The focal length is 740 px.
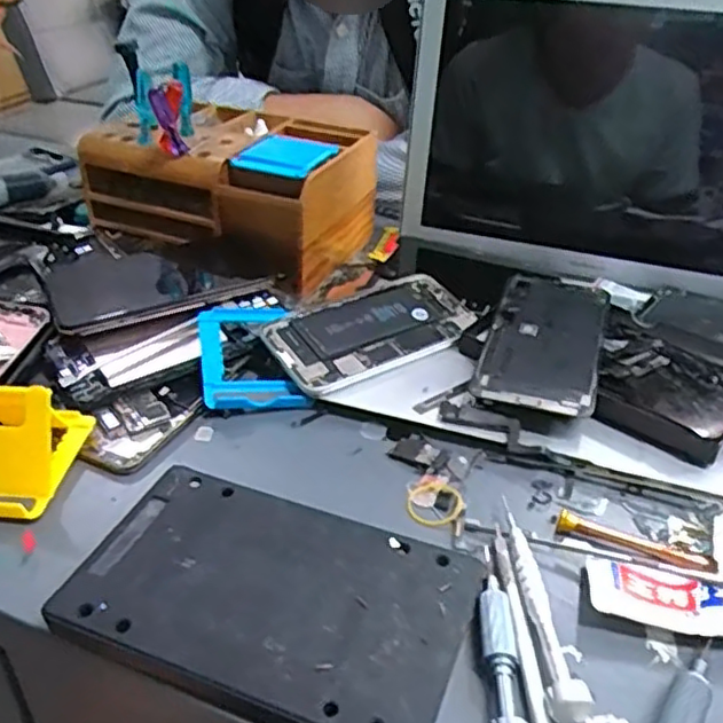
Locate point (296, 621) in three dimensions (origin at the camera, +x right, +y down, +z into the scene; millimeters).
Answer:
(-29, 116, 325)

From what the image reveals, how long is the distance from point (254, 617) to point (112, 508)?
121 mm

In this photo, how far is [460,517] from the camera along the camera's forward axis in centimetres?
40.1

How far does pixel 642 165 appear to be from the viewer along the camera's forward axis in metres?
1.263

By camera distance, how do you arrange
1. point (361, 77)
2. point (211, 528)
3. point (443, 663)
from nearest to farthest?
point (443, 663), point (211, 528), point (361, 77)

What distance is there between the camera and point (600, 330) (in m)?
0.501

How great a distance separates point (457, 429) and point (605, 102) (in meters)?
0.922

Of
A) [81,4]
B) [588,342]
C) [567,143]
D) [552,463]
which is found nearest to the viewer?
[552,463]

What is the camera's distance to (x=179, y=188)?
58.5 cm

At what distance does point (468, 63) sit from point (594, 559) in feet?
3.305

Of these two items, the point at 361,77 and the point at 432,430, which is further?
the point at 361,77

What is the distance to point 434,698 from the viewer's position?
0.304 metres

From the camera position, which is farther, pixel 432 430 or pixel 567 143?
pixel 567 143

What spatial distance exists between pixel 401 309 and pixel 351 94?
0.369 meters

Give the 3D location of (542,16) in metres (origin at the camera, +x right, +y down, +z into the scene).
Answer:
(0.260, -0.495, 1.083)

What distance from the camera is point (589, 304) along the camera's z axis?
1.739 ft

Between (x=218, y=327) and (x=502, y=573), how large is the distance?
253 millimetres

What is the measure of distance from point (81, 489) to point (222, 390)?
0.343ft

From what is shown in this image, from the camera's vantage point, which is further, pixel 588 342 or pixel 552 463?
pixel 588 342

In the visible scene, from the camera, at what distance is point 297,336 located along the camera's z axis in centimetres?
49.8

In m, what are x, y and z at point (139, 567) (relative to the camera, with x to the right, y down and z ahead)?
(-0.106, 0.098, 0.349)

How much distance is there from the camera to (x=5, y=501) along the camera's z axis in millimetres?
388

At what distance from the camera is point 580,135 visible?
118.4 centimetres
